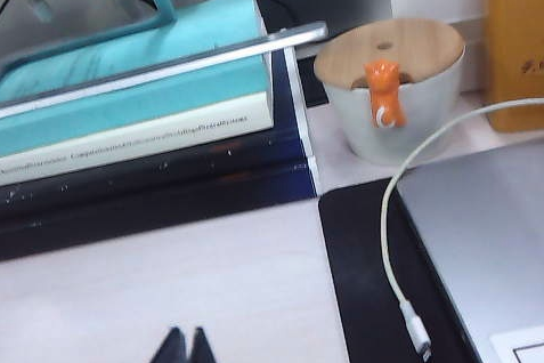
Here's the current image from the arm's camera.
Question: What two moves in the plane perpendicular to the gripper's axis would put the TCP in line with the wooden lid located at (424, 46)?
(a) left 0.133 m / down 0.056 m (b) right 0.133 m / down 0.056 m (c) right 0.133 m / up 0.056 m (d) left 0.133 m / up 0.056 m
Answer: b

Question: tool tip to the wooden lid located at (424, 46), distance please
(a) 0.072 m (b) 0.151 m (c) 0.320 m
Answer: c

